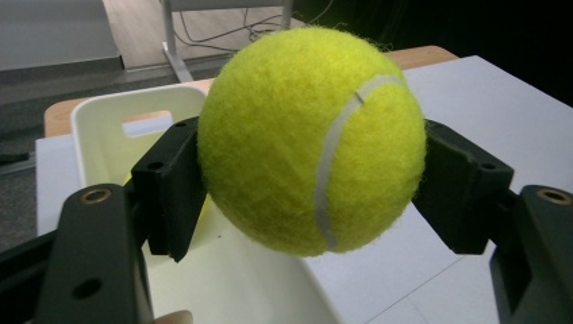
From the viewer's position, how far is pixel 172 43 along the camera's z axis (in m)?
1.717

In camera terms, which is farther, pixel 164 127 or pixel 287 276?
pixel 164 127

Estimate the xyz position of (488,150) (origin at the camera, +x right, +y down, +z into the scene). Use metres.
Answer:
(0.282, -0.016, 0.406)

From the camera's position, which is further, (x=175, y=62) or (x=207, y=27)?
(x=207, y=27)

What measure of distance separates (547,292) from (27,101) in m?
1.856

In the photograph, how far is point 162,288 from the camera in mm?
225

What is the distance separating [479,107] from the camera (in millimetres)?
489

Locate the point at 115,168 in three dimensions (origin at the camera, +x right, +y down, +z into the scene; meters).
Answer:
(-0.153, 0.005, 0.261)

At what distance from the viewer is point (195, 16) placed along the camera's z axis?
7.597ft

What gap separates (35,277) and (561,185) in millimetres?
517

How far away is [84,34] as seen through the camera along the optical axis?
4.846 feet

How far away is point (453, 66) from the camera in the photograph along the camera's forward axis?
0.595 metres

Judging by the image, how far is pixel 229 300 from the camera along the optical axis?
0.224m

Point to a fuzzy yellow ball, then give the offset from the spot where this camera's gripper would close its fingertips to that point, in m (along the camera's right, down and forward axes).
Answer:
(311, 138), offset (0.001, -0.001, -0.038)

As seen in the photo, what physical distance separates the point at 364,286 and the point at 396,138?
0.203 meters

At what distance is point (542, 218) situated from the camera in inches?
2.49

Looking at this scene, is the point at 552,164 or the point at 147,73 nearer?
the point at 552,164

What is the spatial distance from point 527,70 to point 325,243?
1.332m
